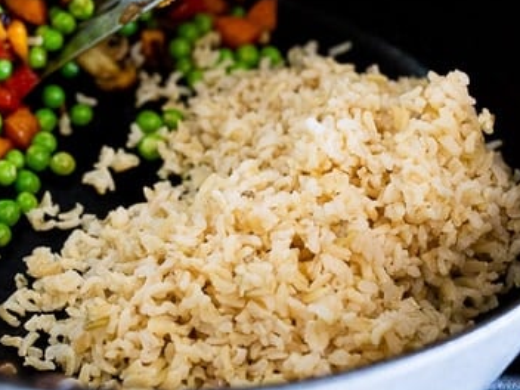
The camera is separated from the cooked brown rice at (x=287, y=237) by 0.475 metres.
